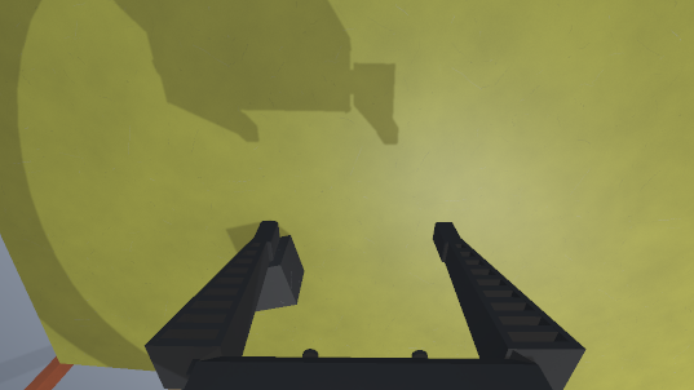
camera range to the cube near (282, 278)	25 cm
pixel (237, 178) camera distance	26 cm
farther of pixel (491, 204) and pixel (122, 326)	Pixel (122, 326)
dist the cube near (282, 278) to pixel (680, 222)	35 cm
